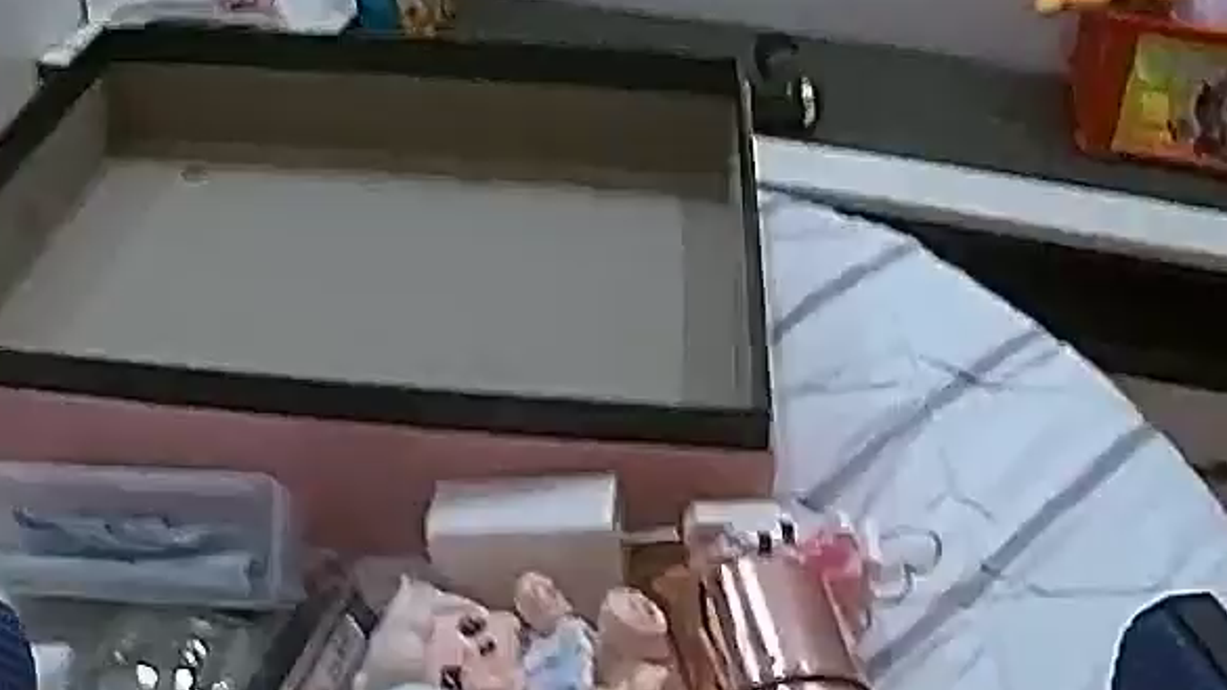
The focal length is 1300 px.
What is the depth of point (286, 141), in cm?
55.9
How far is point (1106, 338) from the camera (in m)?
1.17
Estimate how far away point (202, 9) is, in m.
1.37
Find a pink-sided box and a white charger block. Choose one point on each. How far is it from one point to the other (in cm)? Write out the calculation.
Pink-sided box: at (361, 265), depth ≈ 49.5 cm
White charger block: at (489, 529), depth ≈ 33.6 cm
Gap in the image plane ≈ 8.9 cm
Depth gap = 49.5 - 33.6 = 15.9 cm
Distance = √(gap in the image plane² + depth gap²) = √(8.9² + 15.9²) = 18.2 cm
